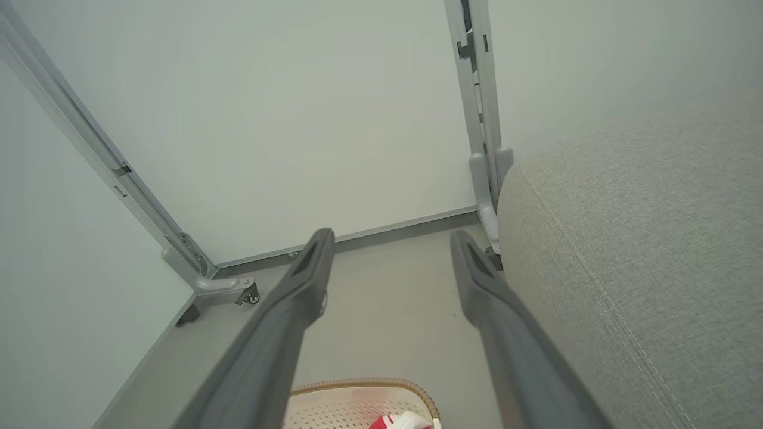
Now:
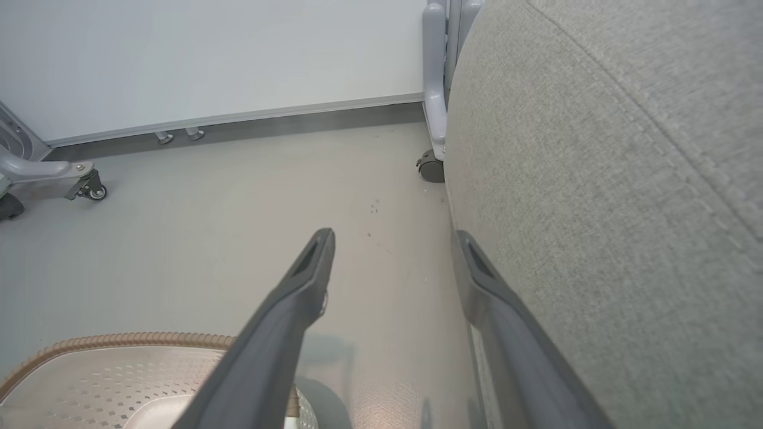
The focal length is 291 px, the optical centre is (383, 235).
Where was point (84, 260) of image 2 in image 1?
hidden
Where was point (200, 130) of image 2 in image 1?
hidden
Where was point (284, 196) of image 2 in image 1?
[384, 290]
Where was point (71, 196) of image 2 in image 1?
[240, 302]
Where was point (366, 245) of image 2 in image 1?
[451, 322]
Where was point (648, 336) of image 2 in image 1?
[581, 336]
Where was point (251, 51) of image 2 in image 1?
[358, 198]
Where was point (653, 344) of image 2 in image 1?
[583, 339]
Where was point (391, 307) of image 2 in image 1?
[478, 367]
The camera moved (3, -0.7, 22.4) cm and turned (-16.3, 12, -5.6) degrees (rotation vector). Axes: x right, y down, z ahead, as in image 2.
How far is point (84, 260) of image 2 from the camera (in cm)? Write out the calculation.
Match in image 1: hidden, so can't triangulate
Estimated depth ≈ 54.6 cm
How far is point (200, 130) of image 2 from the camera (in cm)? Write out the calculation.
Match in image 1: hidden, so can't triangulate
Estimated depth ≈ 76.2 cm
